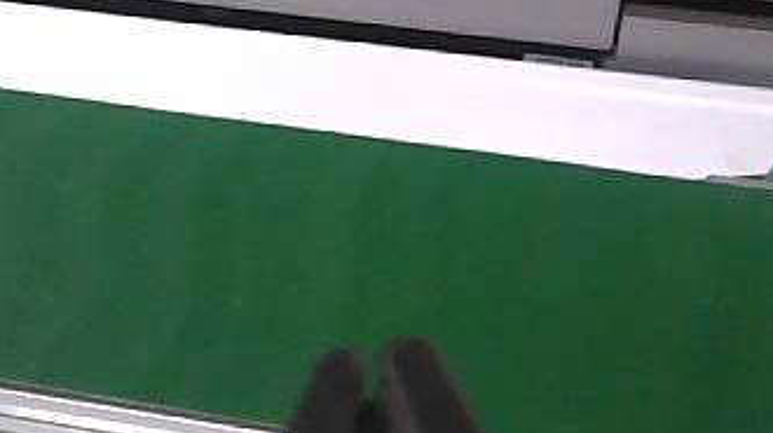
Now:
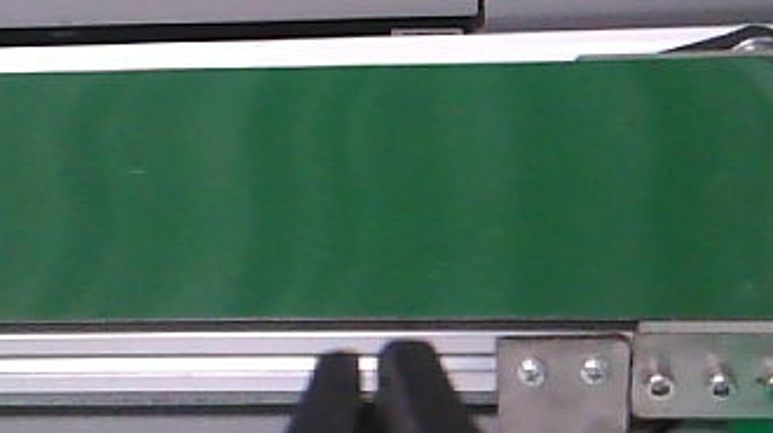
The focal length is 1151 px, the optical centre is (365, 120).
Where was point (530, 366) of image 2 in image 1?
out of view
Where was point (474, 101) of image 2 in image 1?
[606, 216]
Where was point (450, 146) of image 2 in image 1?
[580, 267]
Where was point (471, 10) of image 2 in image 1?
[605, 44]
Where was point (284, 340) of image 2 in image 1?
out of view
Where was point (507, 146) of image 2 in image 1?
[632, 276]
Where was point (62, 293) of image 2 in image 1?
[229, 382]
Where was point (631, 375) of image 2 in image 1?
out of view
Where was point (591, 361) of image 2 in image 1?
out of view
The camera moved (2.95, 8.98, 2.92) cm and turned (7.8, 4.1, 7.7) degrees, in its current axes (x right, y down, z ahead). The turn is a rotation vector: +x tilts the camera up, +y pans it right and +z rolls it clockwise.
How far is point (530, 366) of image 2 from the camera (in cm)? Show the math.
Same point in image 1: out of view, so can't triangulate
Depth by eye ~ 29.3 cm
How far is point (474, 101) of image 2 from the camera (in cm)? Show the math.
Same point in image 1: (606, 216)
Lens distortion: small
With the camera's turn undone = (606, 216) rotated by (-7.8, -4.1, -7.7) degrees = (546, 346)
Parallax in y = 346 - 101 = 245 px
Pixels from centre = 346 - 120 = 226 px
Depth = (focal length * move down - pixels from centre * move ahead) / parallax = (1151 * 8.98 - 226 * 2.92) / 245 = (10335.98 - 659.92) / 245 = 9676.06 / 245 = 39.5 cm
